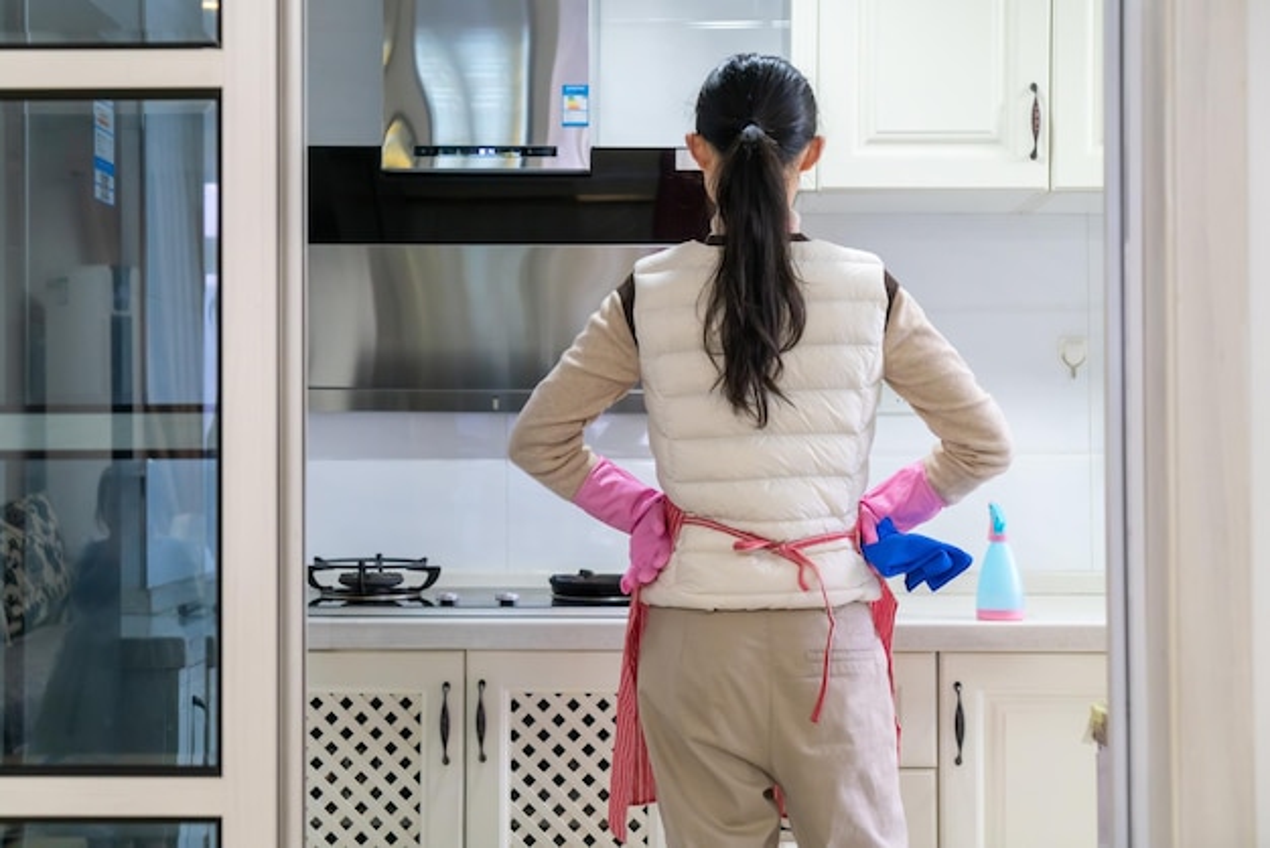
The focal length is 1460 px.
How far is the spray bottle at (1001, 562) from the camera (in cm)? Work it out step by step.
Edges: (998, 504), (997, 621)
Physical span ≈ 21.3 cm
Apparent span = sqrt((998 - 997)^2 + (621 - 504)^2) = 117 px
Depth = focal length * physical span / apparent span = 1460 * 21.3 / 117 = 265.8 cm
